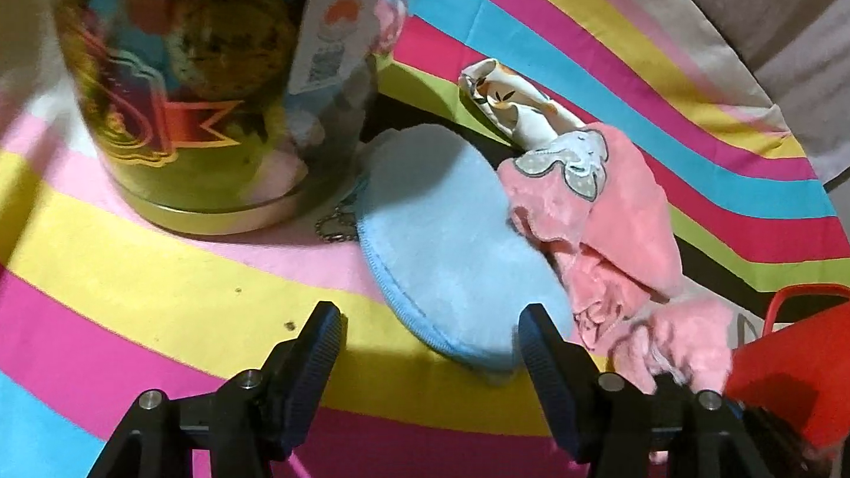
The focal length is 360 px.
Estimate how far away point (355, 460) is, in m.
0.105
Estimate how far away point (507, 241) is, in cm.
16.1
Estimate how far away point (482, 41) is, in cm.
31.0
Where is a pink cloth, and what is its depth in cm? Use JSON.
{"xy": [586, 197], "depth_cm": 18.1}
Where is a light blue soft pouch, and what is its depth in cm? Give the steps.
Position in the image: (455, 272)
Edges: (381, 135), (517, 365)
Size in pixels = √((517 − 381)² + (365 − 135)²) = 267 px
Physical size ≈ 11.5 cm
Distance from the camera = focal length × physical size / size in pixels = 360 × 11.5 / 267 = 15.5 cm
